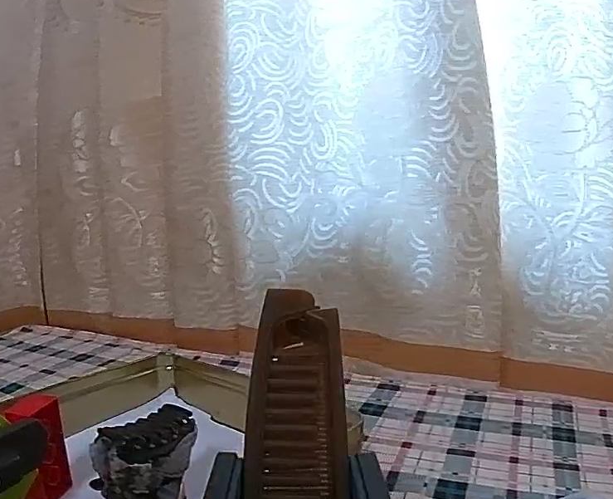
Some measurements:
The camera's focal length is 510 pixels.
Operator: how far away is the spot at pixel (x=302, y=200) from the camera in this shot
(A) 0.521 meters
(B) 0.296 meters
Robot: A
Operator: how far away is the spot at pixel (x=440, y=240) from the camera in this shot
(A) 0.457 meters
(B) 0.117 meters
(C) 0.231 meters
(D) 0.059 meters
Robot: A
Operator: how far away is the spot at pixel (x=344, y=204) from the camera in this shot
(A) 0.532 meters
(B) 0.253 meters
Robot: A
